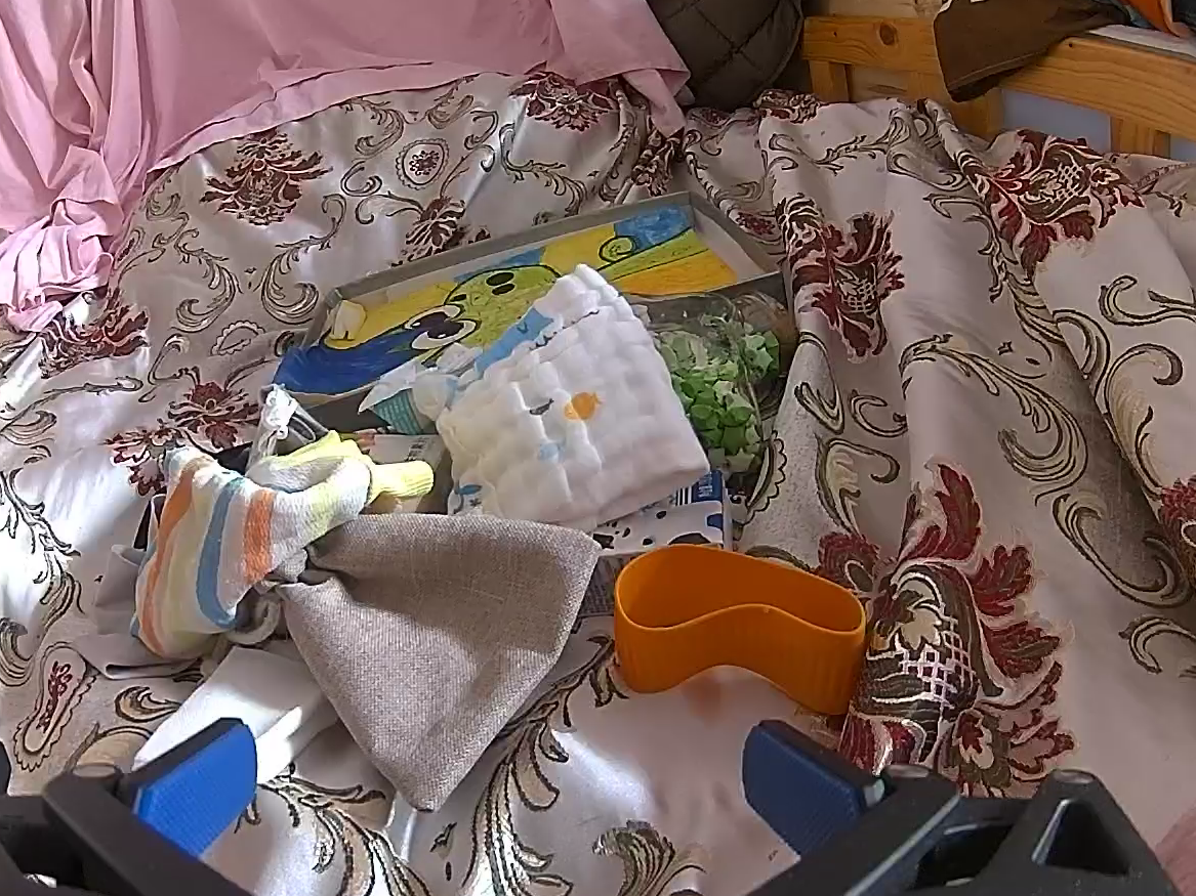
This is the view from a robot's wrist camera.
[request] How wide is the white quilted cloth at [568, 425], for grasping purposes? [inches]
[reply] 4.3
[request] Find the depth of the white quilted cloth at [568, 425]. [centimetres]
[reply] 32.5
